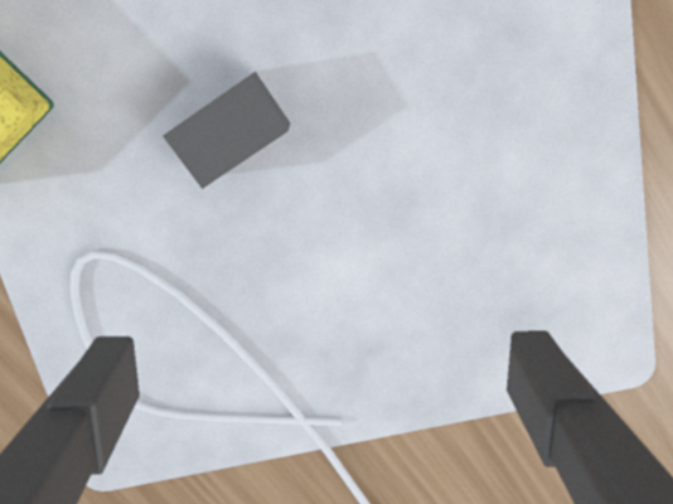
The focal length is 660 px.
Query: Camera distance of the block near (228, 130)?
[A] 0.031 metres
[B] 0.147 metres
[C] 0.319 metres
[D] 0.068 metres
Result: [C] 0.319 metres
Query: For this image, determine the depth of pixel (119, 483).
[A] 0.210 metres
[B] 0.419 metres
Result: [B] 0.419 metres
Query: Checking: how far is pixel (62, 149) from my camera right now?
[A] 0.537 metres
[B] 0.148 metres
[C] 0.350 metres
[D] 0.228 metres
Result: [C] 0.350 metres
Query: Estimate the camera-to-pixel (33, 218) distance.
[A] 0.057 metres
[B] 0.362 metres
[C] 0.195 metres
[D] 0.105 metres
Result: [B] 0.362 metres
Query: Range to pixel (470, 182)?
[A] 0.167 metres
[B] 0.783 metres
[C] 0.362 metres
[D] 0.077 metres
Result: [C] 0.362 metres
